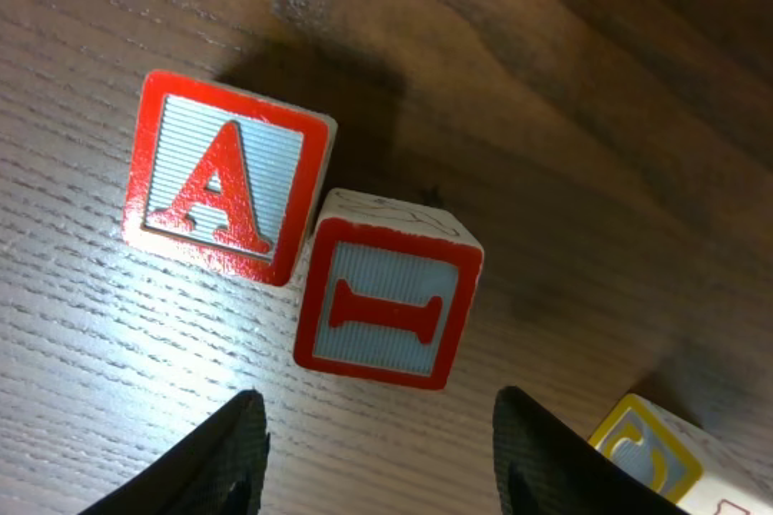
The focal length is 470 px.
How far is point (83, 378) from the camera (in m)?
0.118
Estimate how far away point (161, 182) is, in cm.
7.6
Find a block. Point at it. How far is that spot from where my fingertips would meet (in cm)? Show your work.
Where the fingertips would meet: pixel (372, 425), depth ≈ 9.5 cm
Block: pixel (229, 145), depth ≈ 7.4 cm
Ahead = object depth - fingertip depth = 7.4 - 9.5 = -2.1 cm
Right of the fingertips ≈ -2.3 cm
Down from the fingertips ≈ -5.2 cm
Total distance = √(ahead² + right² + down²) = √((-2.1)² + (-2.3)² + (-5.2)²) = 6.1 cm
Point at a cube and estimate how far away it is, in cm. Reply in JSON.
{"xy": [656, 445], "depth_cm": 11.0}
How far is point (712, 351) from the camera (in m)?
0.123
